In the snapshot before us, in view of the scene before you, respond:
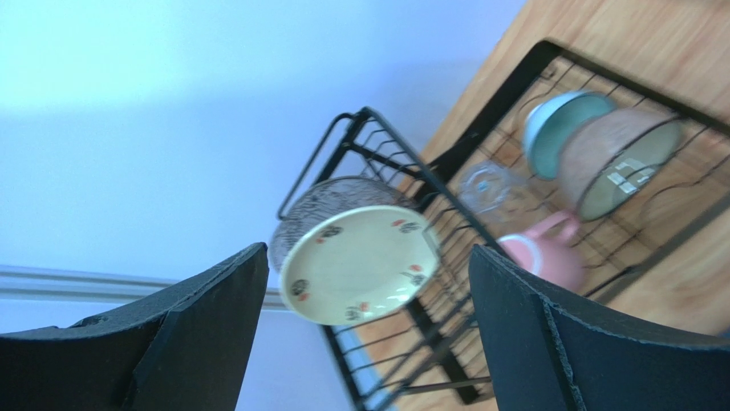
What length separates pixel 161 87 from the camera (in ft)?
1.430

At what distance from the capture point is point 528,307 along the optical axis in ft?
0.304

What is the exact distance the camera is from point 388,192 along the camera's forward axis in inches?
13.41

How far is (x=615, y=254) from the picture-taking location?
1.421 ft

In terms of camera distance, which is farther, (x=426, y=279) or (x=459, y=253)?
(x=459, y=253)

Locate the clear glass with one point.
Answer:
[489,189]

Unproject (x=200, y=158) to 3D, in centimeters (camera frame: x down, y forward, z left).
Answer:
(-6.9, 50.9, 23.4)

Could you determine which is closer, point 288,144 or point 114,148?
point 114,148

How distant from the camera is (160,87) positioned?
1.431ft

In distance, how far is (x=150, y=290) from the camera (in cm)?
57.2

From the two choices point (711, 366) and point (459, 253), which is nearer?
point (711, 366)

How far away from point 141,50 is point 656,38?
23.99 inches

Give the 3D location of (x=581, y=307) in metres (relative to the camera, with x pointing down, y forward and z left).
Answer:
(0.023, 0.085, -0.049)

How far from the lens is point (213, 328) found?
0.316ft

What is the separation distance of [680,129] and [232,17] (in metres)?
0.491

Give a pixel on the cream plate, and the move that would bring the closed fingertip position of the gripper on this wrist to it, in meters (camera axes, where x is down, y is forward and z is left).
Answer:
(360,261), offset (0.032, 0.209, 0.008)

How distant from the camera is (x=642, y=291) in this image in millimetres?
409

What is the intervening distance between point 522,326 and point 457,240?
0.500 m

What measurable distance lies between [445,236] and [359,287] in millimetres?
263
